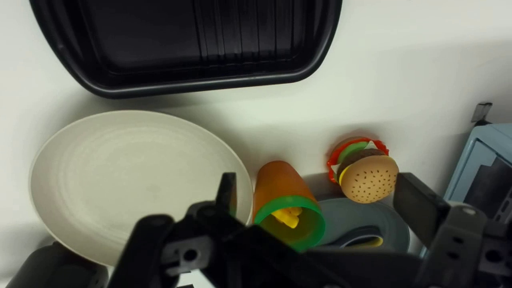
(1) Would a small pan to the right move the plate @ (132, 163) closer to the edge of the picture?
Options: yes | no
Solution: yes
(2) Does dragging the toy burger leftward take it away from the middle of the image?
Options: yes | no
Solution: no
